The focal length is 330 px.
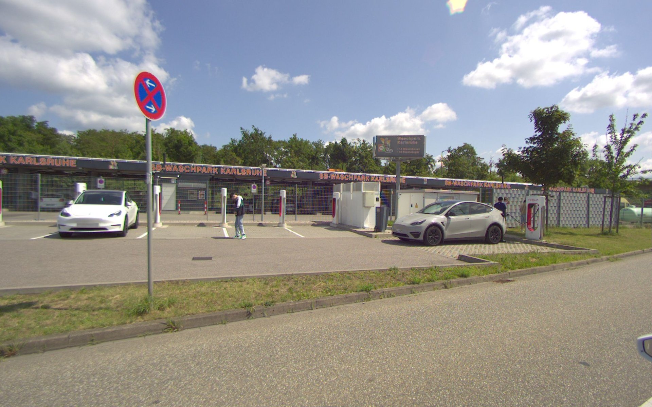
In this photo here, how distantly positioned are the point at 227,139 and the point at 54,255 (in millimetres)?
68209

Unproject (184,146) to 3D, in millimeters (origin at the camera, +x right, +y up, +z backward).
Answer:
(-25116, 9950, -58408)

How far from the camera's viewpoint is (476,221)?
12689 millimetres

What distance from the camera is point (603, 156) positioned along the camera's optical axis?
668 inches

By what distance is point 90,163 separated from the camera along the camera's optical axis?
25.7 m

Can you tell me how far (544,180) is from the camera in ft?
47.4

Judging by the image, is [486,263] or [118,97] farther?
[486,263]

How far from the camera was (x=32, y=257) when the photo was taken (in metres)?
7.70

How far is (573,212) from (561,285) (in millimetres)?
16993

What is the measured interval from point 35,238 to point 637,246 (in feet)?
67.9

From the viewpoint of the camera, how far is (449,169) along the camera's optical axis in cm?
6816

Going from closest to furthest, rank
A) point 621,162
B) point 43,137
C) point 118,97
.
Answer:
point 118,97 < point 621,162 < point 43,137

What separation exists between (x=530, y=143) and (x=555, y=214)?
7.38 meters

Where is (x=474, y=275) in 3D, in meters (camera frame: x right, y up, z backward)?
(3.06, -1.41, -7.02)

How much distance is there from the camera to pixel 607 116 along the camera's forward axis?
17491 mm

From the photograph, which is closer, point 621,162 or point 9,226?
point 9,226

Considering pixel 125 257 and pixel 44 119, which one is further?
pixel 44 119

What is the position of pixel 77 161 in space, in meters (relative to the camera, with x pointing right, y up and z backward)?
(-19.02, 3.23, -25.39)

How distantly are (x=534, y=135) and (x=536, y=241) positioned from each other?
16.9 ft

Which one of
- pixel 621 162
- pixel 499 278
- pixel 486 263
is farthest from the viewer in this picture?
pixel 621 162

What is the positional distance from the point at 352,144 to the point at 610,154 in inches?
2279

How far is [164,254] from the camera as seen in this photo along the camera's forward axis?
8.86 metres

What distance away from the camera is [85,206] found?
1141cm
